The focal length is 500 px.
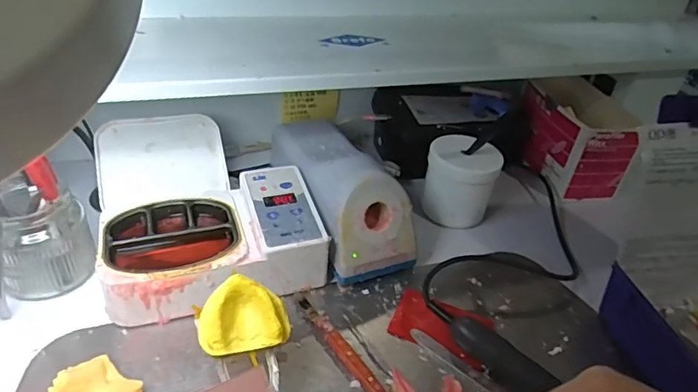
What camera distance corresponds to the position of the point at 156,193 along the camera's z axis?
49.7 cm

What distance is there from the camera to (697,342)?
0.421m

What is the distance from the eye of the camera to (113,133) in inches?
20.27

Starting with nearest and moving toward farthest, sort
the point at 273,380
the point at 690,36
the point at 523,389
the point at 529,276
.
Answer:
the point at 273,380, the point at 523,389, the point at 529,276, the point at 690,36

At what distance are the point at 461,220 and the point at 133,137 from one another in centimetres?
35.9

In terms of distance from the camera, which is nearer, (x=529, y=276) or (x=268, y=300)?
(x=268, y=300)

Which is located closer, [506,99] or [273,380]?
[273,380]

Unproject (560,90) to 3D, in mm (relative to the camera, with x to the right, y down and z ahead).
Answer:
(300, -149, 702)

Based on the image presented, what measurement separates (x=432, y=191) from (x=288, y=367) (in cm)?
25.2

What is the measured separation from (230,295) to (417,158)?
32.7cm

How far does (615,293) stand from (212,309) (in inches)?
13.41

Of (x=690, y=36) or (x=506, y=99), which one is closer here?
(x=506, y=99)

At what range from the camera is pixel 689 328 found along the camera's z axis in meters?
0.438

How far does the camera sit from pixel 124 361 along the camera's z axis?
15.19 inches

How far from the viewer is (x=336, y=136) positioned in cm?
56.8

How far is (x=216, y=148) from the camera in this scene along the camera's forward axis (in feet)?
1.765

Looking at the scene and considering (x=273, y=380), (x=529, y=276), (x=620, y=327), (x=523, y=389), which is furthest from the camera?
(x=529, y=276)

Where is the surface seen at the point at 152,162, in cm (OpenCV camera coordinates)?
(-20.2, -3.4, 51.1)

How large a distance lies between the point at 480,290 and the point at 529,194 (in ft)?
0.631

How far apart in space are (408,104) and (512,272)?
0.261 m

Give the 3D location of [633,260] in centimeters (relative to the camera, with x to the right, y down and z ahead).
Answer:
(25.5, 5.7, 44.3)

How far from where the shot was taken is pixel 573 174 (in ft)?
1.947

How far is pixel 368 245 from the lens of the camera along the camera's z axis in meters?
0.459
